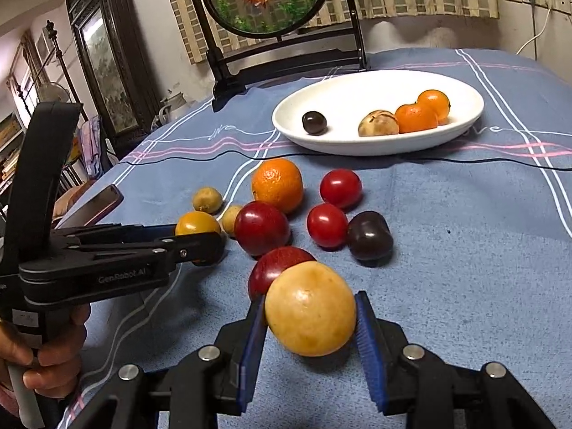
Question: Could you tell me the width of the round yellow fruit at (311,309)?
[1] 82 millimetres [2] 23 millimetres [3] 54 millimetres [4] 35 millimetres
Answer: [4] 35 millimetres

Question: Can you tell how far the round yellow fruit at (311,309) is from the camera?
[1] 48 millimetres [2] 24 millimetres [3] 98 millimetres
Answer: [3] 98 millimetres

